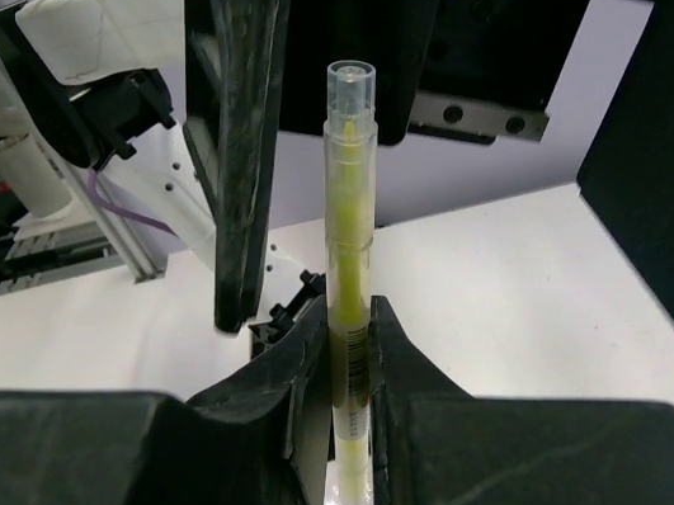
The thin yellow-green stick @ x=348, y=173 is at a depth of 0.091 meters.
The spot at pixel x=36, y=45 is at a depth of 0.350 meters.
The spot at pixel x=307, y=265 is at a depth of 0.730 meters.
